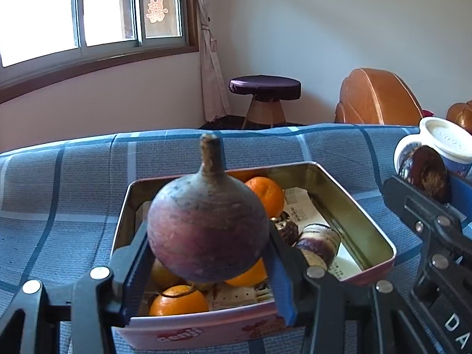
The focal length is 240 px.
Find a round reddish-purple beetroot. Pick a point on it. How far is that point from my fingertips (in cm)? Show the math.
Where the fingertips would meet: at (207, 227), depth ≈ 13.1 cm
Round reddish-purple beetroot: at (209, 230), depth ≈ 8.3 cm
Ahead = object depth - fingertip depth = 8.3 - 13.1 = -4.8 cm
Right of the fingertips ≈ 0.1 cm
Down from the fingertips ≈ -1.2 cm
Distance = sqrt(ahead^2 + right^2 + down^2) = sqrt((-4.8)^2 + 0.1^2 + (-1.2)^2) = 4.9 cm
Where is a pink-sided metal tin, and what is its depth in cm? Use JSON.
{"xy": [365, 241], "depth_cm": 16.7}
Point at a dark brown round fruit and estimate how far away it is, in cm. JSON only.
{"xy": [414, 167], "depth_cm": 9.5}
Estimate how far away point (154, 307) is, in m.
0.134
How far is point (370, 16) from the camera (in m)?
1.555
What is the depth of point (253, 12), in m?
2.025
